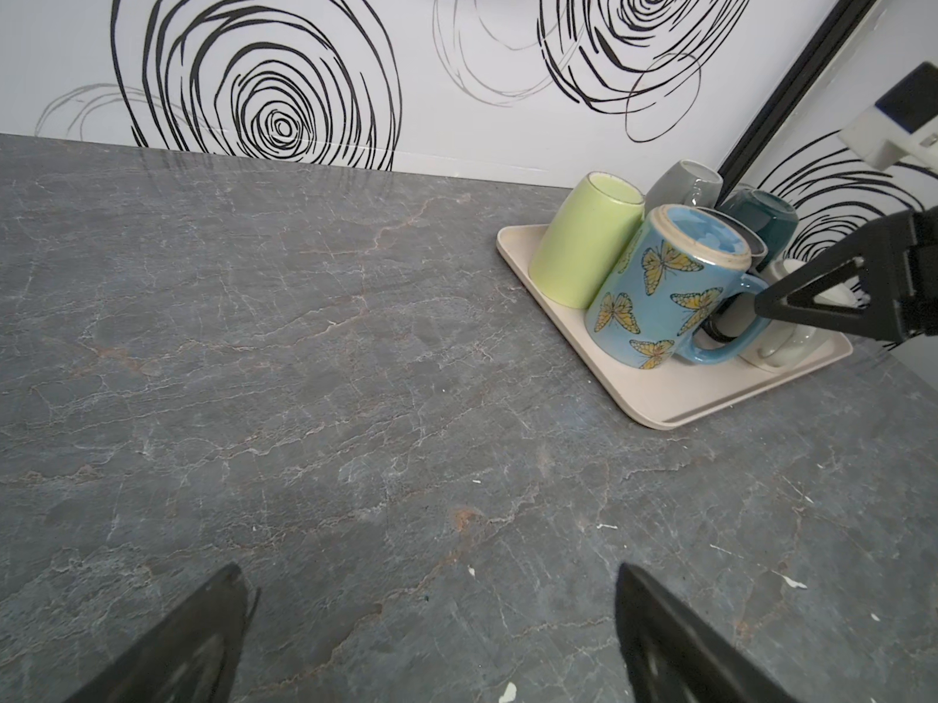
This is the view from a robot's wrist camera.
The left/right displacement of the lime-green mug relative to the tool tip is 142 mm to the right.
